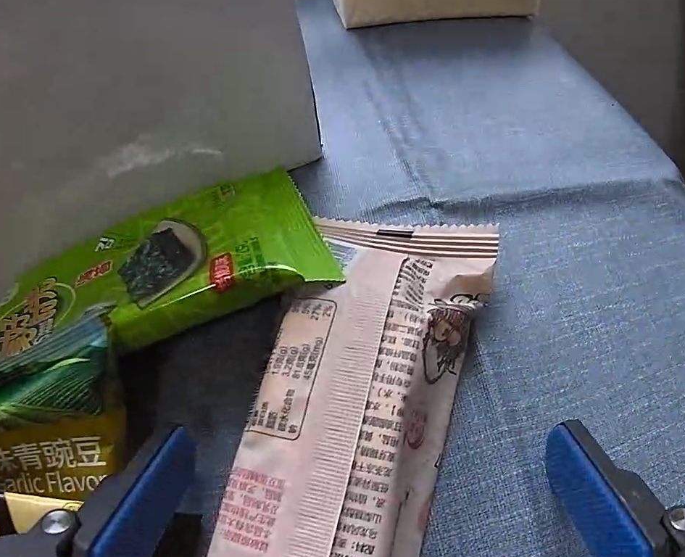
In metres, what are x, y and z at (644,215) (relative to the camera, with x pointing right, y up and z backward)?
(0.121, 0.027, -0.149)

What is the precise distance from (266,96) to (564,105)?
0.476 feet

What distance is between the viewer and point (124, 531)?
2.76 inches

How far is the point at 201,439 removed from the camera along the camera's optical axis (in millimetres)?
123

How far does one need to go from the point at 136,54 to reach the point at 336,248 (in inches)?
3.57

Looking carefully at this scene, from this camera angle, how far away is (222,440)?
0.12m

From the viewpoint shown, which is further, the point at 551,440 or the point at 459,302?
the point at 459,302

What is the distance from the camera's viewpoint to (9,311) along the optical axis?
138 millimetres

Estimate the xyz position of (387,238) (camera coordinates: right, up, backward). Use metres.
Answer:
(0.015, 0.013, -0.146)

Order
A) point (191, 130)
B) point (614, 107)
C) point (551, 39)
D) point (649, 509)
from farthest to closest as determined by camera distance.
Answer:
point (551, 39) → point (614, 107) → point (191, 130) → point (649, 509)

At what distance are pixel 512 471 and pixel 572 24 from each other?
1.523 ft

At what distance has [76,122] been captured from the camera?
4.86 inches

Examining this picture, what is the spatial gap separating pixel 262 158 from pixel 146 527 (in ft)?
0.44

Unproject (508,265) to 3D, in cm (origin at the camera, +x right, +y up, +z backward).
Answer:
(5.6, 0.5, -14.3)

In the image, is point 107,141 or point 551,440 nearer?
point 551,440

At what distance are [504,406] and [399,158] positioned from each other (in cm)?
10.7

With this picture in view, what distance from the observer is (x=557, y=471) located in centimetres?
9.6

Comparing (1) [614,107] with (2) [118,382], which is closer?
(2) [118,382]

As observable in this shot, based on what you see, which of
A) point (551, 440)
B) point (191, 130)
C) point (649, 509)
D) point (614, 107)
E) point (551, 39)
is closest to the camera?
point (649, 509)

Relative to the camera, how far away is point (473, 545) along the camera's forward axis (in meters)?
0.10

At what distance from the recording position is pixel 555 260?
14.2 centimetres

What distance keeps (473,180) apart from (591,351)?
0.08m

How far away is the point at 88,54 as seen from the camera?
0.355 feet
